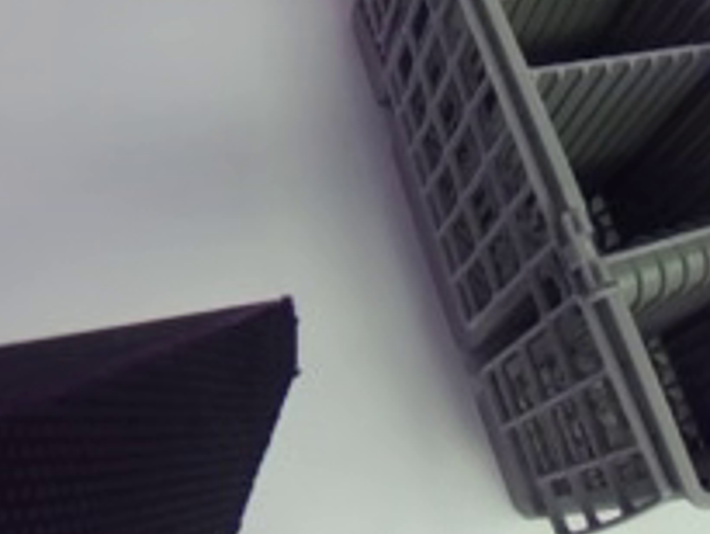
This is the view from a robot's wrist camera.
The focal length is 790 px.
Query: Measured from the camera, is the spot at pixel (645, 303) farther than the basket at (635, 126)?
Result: no
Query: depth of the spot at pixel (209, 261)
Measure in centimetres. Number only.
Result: 27.2
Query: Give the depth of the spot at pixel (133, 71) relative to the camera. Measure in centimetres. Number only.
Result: 29.3
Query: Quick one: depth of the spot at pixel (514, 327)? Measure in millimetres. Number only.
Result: 211
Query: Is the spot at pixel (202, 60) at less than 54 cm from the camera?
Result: yes
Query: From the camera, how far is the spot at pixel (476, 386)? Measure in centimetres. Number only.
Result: 25.9
